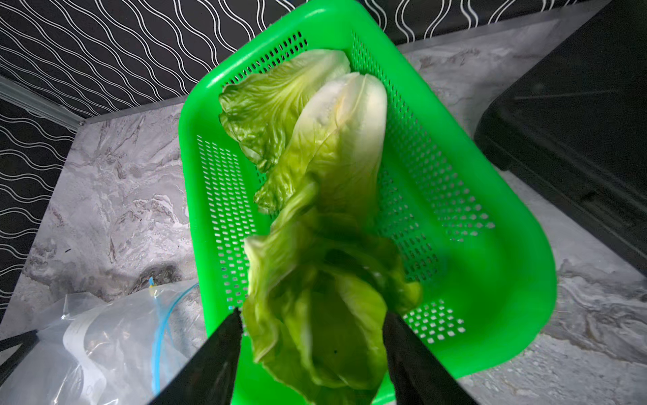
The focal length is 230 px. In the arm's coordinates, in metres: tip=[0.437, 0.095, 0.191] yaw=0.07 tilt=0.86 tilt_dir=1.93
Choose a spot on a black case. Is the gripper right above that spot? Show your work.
Black case: pixel (578, 123)
Going straight down, the gripper lands at: (364, 304)
Gap right in the image ≈ 0.189 m
Gap up in the image ≈ 0.135 m
Image right, in the arm's axes = (cos(yaw), sin(yaw)) = (cos(0.07), sin(0.07)) = (0.998, 0.070)
Image up, in the arm's axes = (-sin(yaw), cos(yaw)) = (-0.070, 0.998)
Move = gap right · image right + gap up · image up = 0.189 · (0.998, 0.070) + 0.135 · (-0.070, 0.998) = (0.179, 0.148) m
Target = tip + move = (0.437, 0.095) + (0.179, 0.148) = (0.616, 0.243) m
Length of the move = √(0.179² + 0.148²) = 0.232 m
Lined up (within 0.02 m)? 0.232 ≥ 0.02, so no
